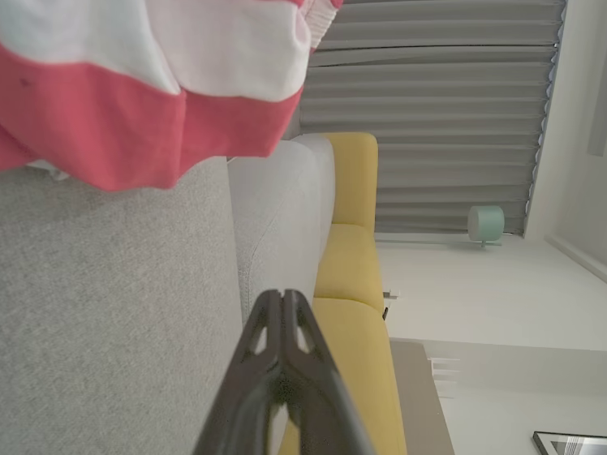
(1) For the spot at pixel (526, 6) and the spot at pixel (459, 358), how much farther from the camera is the first?
a. 0.5 feet
b. 1.0 feet
c. 4.2 feet
d. 2.0 feet
Solution: c. 4.2 feet
(2) Estimate the distance from the camera to the spot at pixel (364, 30).
a. 7.8 feet
b. 11.2 feet
Solution: b. 11.2 feet
(3) I want to know how far the spot at pixel (411, 87) is from the camera.
a. 7.3 feet
b. 11.5 feet
Solution: b. 11.5 feet
